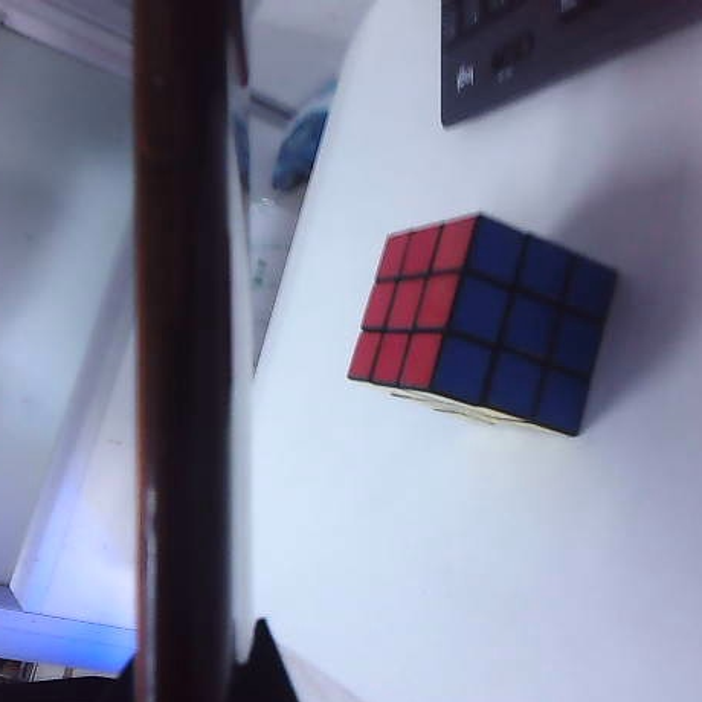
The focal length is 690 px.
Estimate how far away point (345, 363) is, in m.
0.40
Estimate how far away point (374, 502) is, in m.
0.33
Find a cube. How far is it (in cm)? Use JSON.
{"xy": [487, 316], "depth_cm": 21.1}
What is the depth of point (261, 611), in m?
0.40
